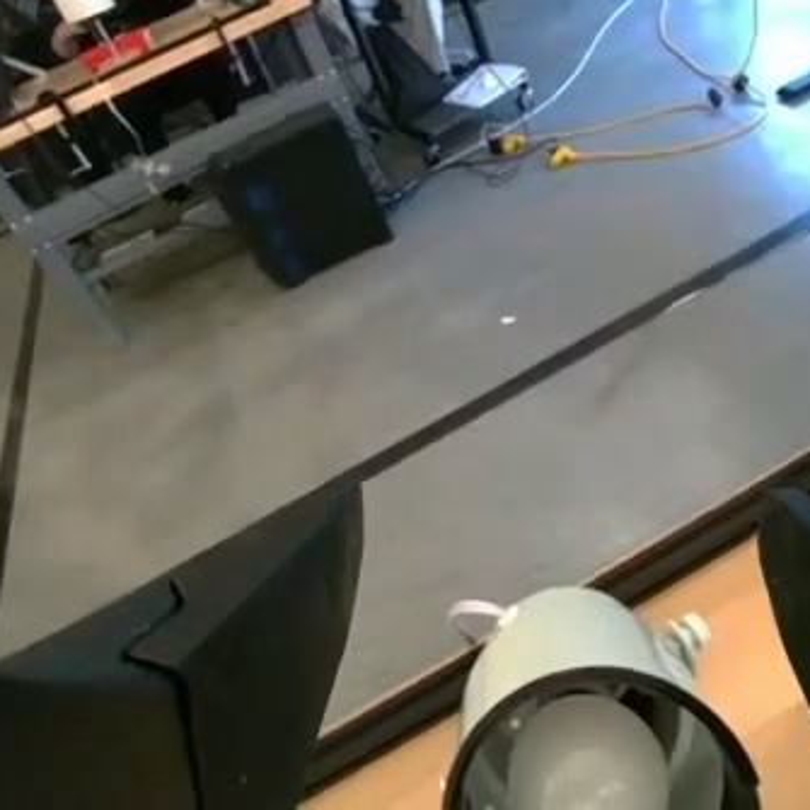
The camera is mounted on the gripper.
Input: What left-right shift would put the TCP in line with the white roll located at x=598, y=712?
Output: Probably 3.1 cm right.
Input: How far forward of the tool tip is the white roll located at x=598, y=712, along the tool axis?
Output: Roughly 13.3 cm.
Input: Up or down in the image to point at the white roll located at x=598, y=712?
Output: Direction: down.
